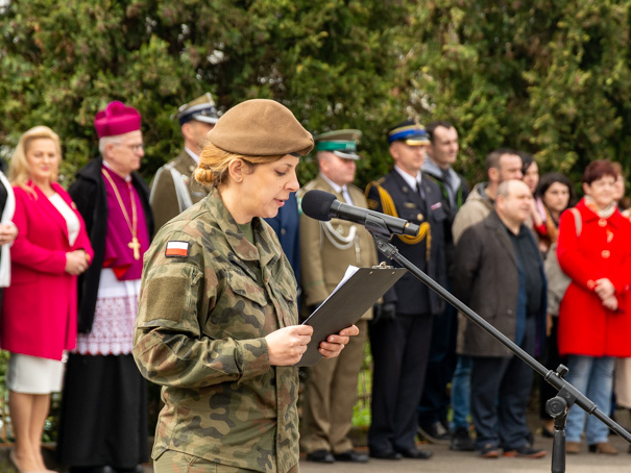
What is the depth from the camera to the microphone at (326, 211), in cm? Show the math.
Opposite edges: (301, 200), (419, 232)
Physical size parallel to the image plane: about 37.8 cm
Apparent size = sqrt((419 - 301)^2 + (232 - 200)^2) = 122 px
Focal length: about 2370 px
Depth = focal length * physical size / apparent size = 2370 * 37.8 / 122 = 734.3 cm
